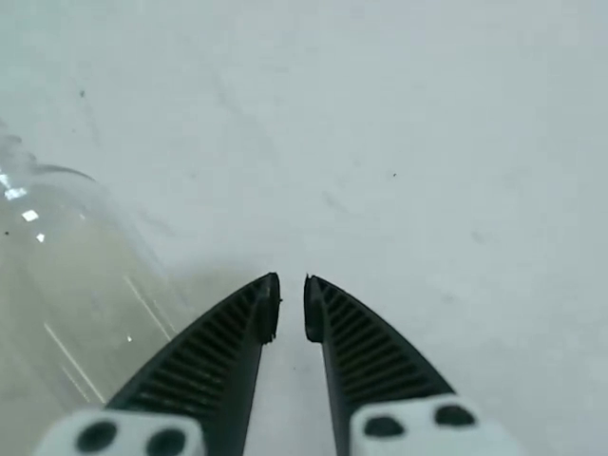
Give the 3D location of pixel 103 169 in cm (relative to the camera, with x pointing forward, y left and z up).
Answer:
(14.4, 7.0, 2.0)

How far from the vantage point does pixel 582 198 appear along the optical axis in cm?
17.1

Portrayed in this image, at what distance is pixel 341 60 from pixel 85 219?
10.4cm

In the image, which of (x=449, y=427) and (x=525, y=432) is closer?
(x=449, y=427)

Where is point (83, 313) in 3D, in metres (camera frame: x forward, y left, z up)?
(0.146, 0.078, -0.029)

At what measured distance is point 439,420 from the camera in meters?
0.077

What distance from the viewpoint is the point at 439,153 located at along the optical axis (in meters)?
0.161

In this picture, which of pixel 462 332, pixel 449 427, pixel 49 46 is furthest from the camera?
pixel 462 332

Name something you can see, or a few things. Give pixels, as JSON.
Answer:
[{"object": "clear bottle", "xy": [57, 286]}]

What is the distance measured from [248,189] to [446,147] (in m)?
0.076

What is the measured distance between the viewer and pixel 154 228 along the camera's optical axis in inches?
5.81

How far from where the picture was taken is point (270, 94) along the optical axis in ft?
0.493

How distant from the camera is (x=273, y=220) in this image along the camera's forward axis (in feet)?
0.501

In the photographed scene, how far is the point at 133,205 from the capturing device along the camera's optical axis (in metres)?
0.146

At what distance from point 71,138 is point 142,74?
1.24 inches

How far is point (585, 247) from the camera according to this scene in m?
0.172

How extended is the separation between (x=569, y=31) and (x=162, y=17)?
0.496ft

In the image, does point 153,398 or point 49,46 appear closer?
point 153,398
